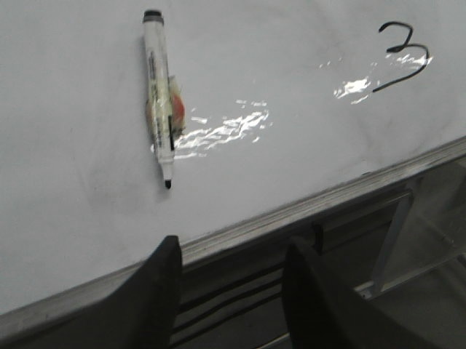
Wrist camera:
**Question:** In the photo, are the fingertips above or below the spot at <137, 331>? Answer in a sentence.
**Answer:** The fingertips appear above the spot at <137, 331> in the photo.

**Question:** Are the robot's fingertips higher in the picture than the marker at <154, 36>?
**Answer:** No.

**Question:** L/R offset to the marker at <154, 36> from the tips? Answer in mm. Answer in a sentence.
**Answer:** To line the gripper up with the marker at <154, 36>, it needs to move 57 mm to the left.

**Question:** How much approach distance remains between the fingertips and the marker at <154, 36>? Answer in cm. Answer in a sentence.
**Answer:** Projected onto the approach axis, the distance from the fingertips to the marker at <154, 36> comes to 19.5 cm.

